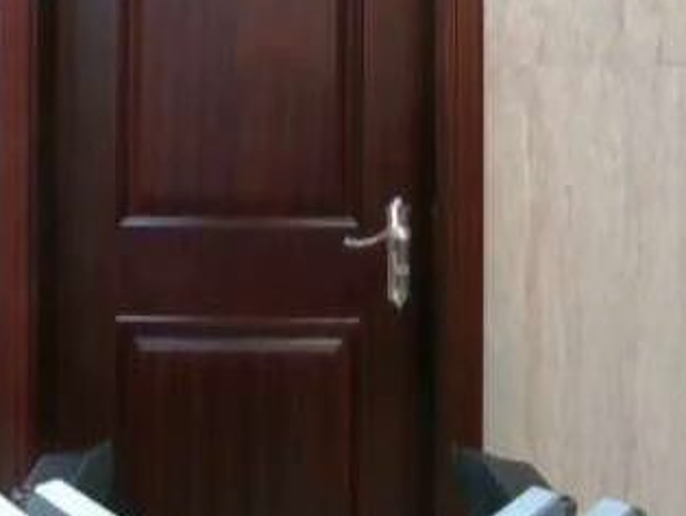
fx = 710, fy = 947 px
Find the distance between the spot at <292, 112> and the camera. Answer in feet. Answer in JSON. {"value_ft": 4.3}
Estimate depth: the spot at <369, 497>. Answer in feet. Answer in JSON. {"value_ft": 4.3}
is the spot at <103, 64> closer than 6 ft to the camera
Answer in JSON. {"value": true}
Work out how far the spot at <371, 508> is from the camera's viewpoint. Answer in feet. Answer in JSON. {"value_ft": 4.3}
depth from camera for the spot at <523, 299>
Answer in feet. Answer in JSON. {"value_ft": 4.1}
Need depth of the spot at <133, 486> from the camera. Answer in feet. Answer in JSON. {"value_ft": 4.2}
